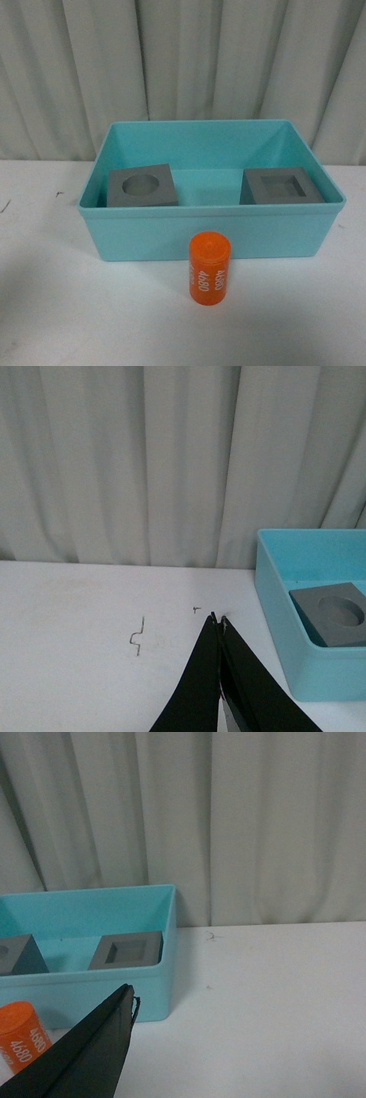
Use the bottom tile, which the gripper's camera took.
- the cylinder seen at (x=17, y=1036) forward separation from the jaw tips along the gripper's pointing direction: 0.133 meters
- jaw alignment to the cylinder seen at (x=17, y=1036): left 0.219 meters, down 0.194 meters
